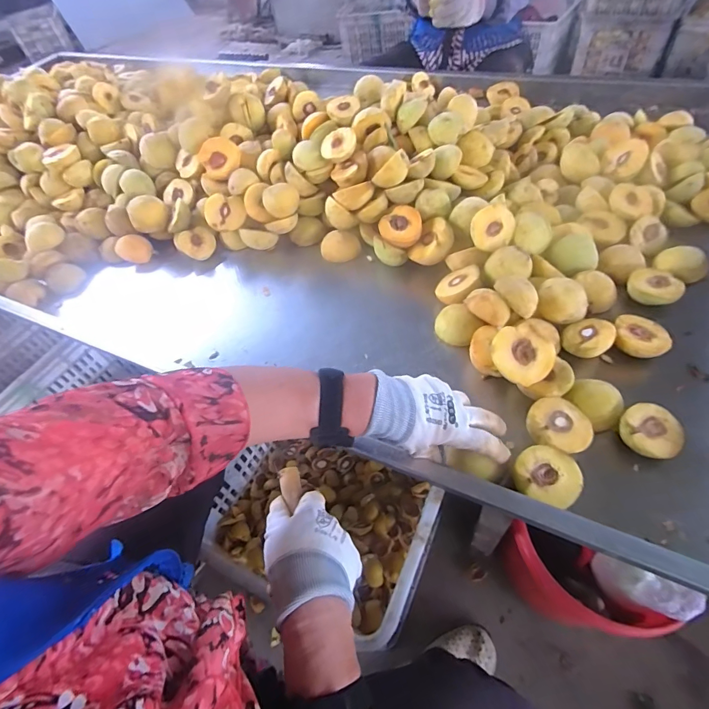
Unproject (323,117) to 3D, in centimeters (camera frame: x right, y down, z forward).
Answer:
(-5.8, -44.5, 75.1)

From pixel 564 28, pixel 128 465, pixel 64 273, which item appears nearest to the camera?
pixel 128 465

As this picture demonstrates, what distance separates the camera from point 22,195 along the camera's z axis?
0.853 metres

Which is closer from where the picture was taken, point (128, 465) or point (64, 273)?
point (128, 465)

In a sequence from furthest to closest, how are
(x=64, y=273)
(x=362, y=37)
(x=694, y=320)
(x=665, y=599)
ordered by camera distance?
1. (x=362, y=37)
2. (x=64, y=273)
3. (x=694, y=320)
4. (x=665, y=599)

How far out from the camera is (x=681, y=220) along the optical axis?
652 millimetres

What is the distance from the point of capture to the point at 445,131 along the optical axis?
695 millimetres

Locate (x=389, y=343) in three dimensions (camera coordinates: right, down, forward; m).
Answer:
(0.052, -0.017, 0.597)

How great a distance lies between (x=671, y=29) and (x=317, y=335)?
1.941 metres

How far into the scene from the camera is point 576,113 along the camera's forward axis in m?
0.816

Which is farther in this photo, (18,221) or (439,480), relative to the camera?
(18,221)

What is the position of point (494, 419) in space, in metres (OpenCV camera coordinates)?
(0.155, 0.072, 0.444)

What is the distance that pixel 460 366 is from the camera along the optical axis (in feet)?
1.836

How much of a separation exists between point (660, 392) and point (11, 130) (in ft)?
4.339

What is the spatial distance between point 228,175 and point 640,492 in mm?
805

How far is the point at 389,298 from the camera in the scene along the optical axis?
0.660m

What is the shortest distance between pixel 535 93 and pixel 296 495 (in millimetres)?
1120

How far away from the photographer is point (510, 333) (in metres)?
0.490

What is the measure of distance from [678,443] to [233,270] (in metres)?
0.711

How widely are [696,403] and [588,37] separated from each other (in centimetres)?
185.0

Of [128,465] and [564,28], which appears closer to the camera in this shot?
[128,465]

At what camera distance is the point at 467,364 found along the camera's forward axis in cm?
56.2

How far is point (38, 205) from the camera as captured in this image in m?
0.838
